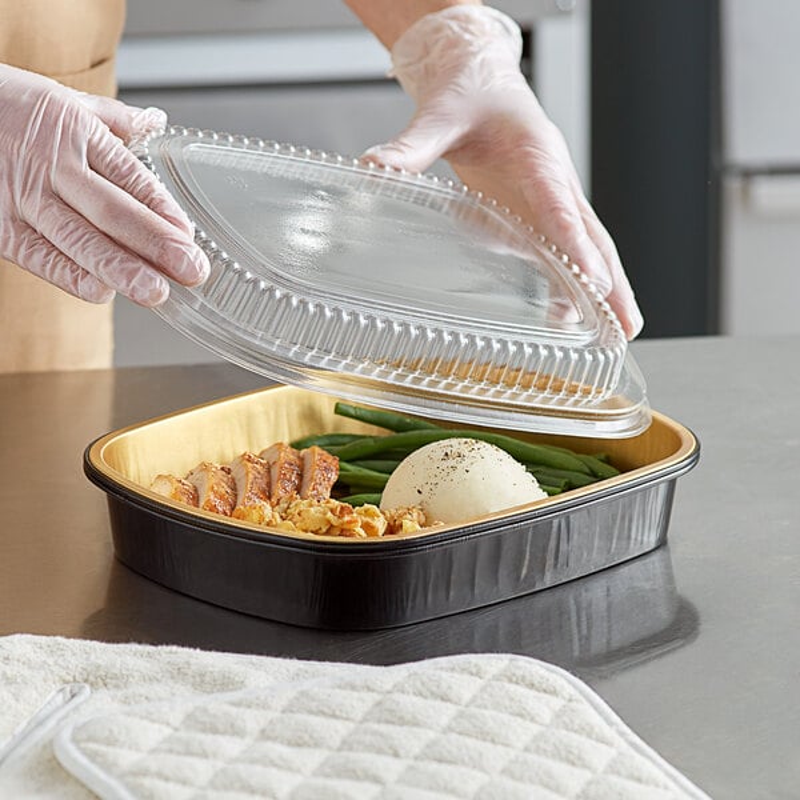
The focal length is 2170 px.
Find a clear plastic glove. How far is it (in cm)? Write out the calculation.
Location: (498, 136)
Opposite edges: (415, 24), (639, 328)
Apparent size = √((639 − 415)² + (328 − 24)²) = 378 px
Physical size ≈ 19.5 cm
Distance from the camera = focal length × physical size ÷ apparent size = 2170 × 19.5 ÷ 378 = 111.9 cm
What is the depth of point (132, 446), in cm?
93.3
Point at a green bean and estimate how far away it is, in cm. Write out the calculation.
Location: (458, 434)
Opposite edges: (330, 450), (588, 468)
Apparent size = √((588 − 330)² + (468 − 450)²) = 259 px
Physical size ≈ 11.6 cm
Distance from the camera = focal length × physical size ÷ apparent size = 2170 × 11.6 ÷ 259 = 97.2 cm
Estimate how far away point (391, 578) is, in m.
0.81
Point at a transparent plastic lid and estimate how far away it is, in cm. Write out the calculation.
Location: (391, 288)
Opposite edges: (135, 152), (647, 404)
Apparent size = √((647 − 135)² + (404 − 152)²) = 571 px
Physical size ≈ 22.9 cm
Distance from the camera = focal length × physical size ÷ apparent size = 2170 × 22.9 ÷ 571 = 87.0 cm
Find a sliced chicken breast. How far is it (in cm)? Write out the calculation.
Location: (318, 474)
Opposite edges: (316, 499), (319, 447)
Apparent size = √((319 − 316)² + (499 − 447)²) = 52 px
Physical size ≈ 2.2 cm
Distance from the camera = focal length × physical size ÷ apparent size = 2170 × 2.2 ÷ 52 = 91.8 cm
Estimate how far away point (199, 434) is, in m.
0.97
